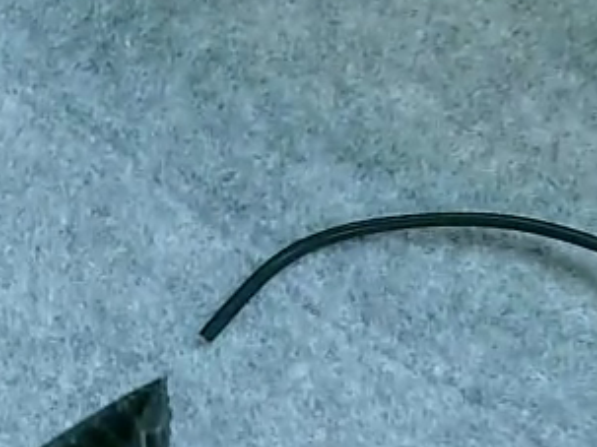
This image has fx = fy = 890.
<question>In this picture, how far from the camera is pixel <416, 357> in inches?</question>
<answer>Estimated at 8.8in.</answer>
<question>Is pixel <113, 424> more than 7in from where the picture was taken?</question>
<answer>Nope</answer>
<question>What's the camera depth reading for pixel <521, 18> in inches?</question>
<answer>Maybe 9.6in.</answer>
<question>Report the depth value at pixel <192, 325>. Answer in inches.</question>
<answer>Pixel <192, 325> sits about 9.2in away.</answer>
<question>Work out whether pixel <75, 93> or pixel <515, 304> is the more distant one.</question>
<answer>It's pixel <75, 93>.</answer>
<question>Compute the depth of pixel <594, 73> in camera coordinates. Answer in inches.</question>
<answer>Estimated at 9.3in.</answer>
